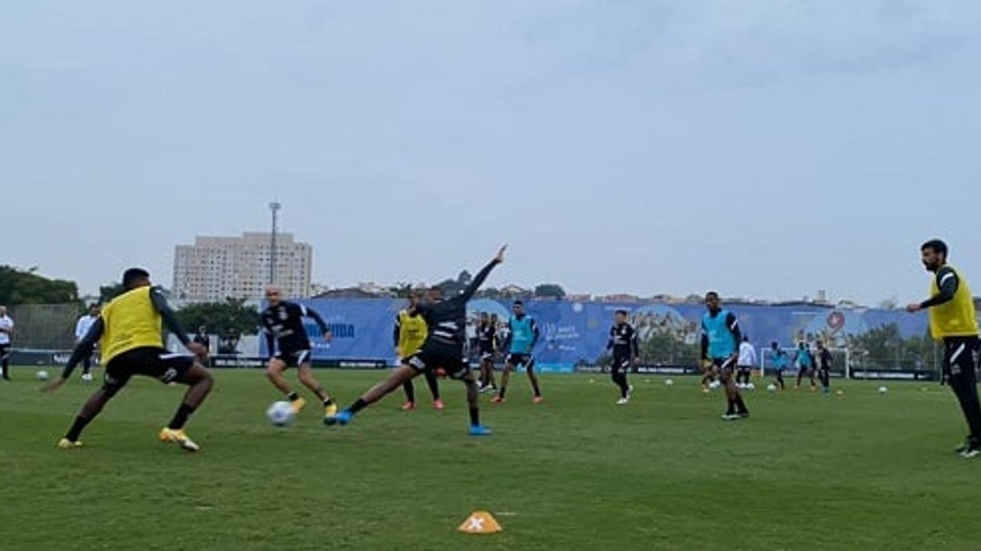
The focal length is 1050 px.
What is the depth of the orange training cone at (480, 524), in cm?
633.2
